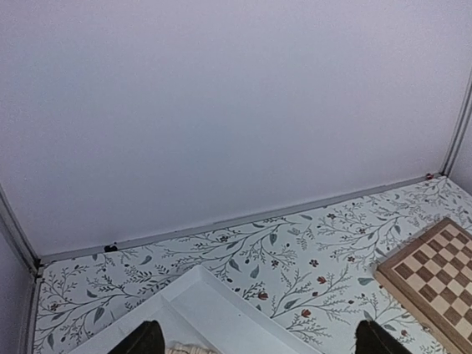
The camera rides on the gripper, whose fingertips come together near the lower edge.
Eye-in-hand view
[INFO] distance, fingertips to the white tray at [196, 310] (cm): 34.7
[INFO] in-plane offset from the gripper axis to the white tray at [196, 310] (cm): 9.5 to the left, then 24.6 down
